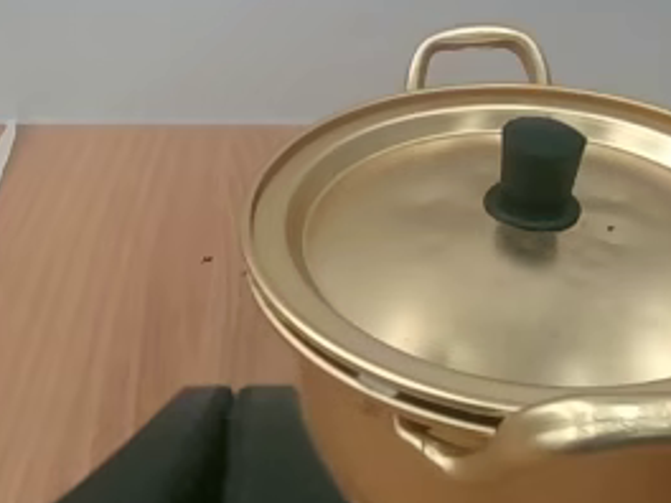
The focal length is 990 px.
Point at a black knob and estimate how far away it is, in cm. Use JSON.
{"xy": [532, 196], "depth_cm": 28.0}
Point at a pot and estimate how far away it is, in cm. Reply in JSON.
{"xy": [545, 293], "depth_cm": 26.1}
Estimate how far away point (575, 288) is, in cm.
26.2
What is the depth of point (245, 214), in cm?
29.9
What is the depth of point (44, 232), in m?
0.415
